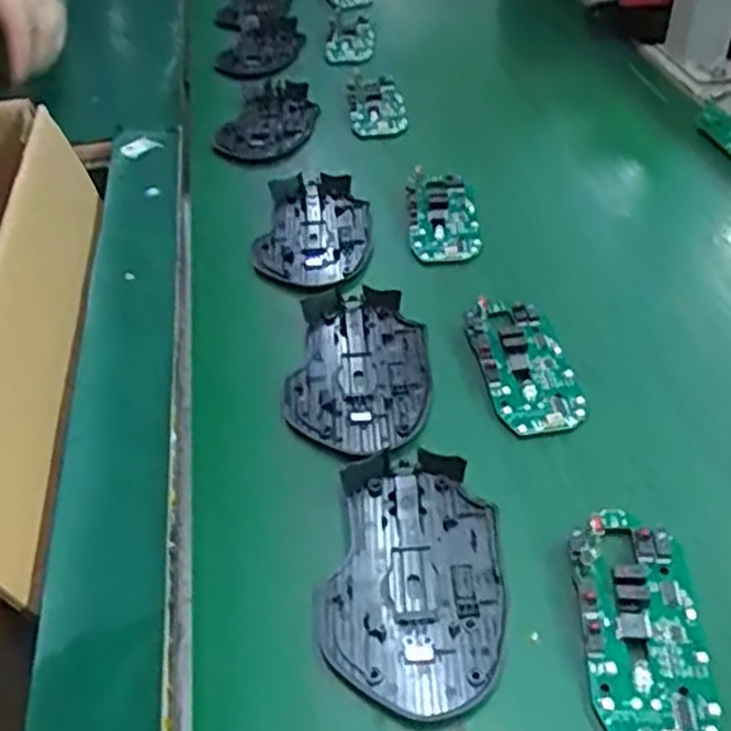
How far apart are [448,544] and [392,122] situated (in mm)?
367

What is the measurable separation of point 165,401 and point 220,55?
395 mm

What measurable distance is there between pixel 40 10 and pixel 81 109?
125 millimetres

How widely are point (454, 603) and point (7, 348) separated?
23.3 cm

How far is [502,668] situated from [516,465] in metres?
0.099

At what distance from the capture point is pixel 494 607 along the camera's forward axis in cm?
31.7

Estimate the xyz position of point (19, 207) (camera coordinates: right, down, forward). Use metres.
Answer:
(-0.183, -0.083, 0.411)

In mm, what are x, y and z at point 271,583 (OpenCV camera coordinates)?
(-41, 94, 336)

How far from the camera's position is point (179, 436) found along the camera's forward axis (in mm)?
397

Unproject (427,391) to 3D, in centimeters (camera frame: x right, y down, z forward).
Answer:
(3.2, 1.3, 40.4)

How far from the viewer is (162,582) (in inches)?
13.14

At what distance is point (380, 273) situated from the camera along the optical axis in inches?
18.59

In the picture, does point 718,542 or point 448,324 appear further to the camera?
point 448,324

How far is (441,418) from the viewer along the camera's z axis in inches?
15.33

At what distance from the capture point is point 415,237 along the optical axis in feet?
1.601

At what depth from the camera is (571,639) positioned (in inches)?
11.86

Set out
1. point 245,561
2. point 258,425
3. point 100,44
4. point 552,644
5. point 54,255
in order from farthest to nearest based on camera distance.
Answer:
1. point 100,44
2. point 54,255
3. point 258,425
4. point 245,561
5. point 552,644

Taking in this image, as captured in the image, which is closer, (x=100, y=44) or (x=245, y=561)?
(x=245, y=561)

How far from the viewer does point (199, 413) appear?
0.416 meters

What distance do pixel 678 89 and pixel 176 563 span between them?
0.518 metres

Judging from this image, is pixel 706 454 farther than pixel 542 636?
Yes

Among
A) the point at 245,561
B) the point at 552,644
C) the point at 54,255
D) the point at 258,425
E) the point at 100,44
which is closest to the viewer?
the point at 552,644

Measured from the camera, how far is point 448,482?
0.358 meters
